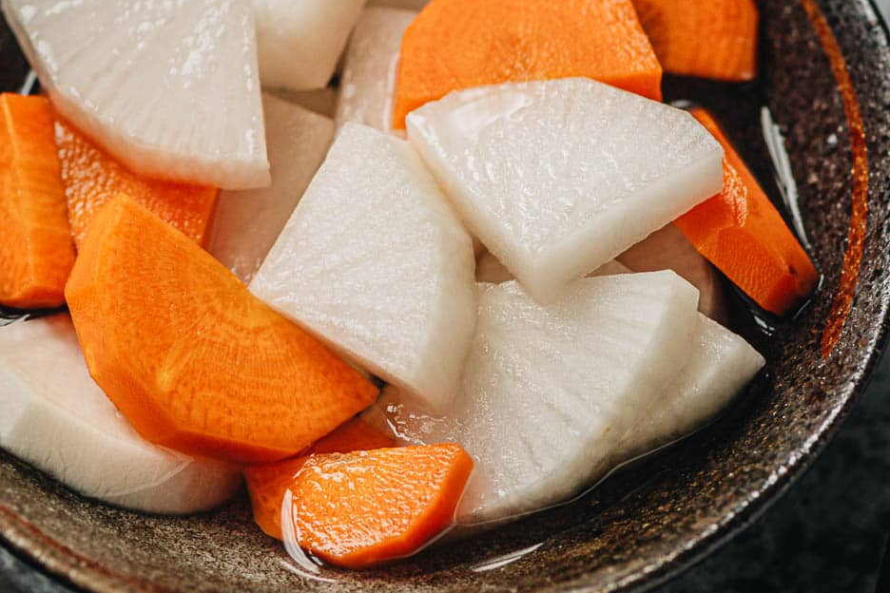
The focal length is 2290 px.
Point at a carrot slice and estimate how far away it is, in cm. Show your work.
Pixel: (200, 344)
Edges: (80, 256), (322, 433)
Size in the image = √((322 − 80)² + (433 − 256)²) = 300 px
Real size ≈ 3.5 cm
Distance = focal length × real size ÷ size in the image = 2290 × 3.5 ÷ 300 = 26.7 cm
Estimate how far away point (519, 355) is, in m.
0.270
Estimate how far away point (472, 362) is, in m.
0.272
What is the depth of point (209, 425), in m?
0.263
